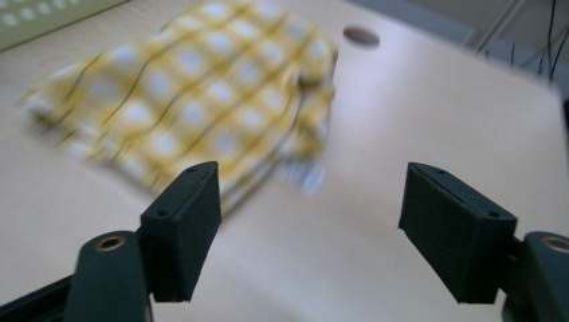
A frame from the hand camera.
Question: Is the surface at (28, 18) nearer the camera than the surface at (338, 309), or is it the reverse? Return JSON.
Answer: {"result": "surface at (338, 309)"}

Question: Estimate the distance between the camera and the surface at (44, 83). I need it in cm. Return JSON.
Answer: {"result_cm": 24.2}

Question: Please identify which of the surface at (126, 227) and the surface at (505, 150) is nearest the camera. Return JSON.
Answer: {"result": "surface at (126, 227)"}

